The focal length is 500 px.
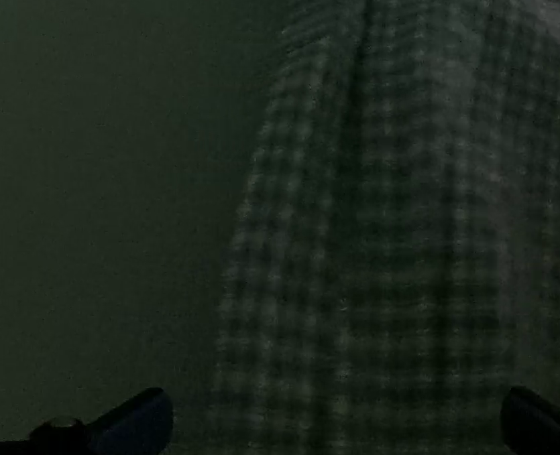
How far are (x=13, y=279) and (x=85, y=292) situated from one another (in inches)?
1.45

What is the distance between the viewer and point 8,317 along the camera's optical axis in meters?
0.187

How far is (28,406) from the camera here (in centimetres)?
17.0

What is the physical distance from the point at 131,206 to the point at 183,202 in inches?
0.91

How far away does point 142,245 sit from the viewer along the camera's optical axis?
0.203m

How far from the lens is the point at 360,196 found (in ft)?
0.647

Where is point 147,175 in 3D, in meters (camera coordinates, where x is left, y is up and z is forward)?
(0.059, 0.023, 0.218)

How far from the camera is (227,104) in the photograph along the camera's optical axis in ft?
0.777

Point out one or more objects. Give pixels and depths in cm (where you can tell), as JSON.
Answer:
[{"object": "green-and-white checked shirt", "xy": [439, 188]}, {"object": "grey table", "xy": [36, 156], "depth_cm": 22.2}]

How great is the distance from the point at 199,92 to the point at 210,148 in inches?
1.39

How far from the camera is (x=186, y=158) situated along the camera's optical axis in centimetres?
22.2

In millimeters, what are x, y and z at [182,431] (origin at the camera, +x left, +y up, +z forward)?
(38, -73, 170)

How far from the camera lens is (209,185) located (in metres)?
0.216

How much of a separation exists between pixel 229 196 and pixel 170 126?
0.049m

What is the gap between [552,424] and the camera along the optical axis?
9.0 cm
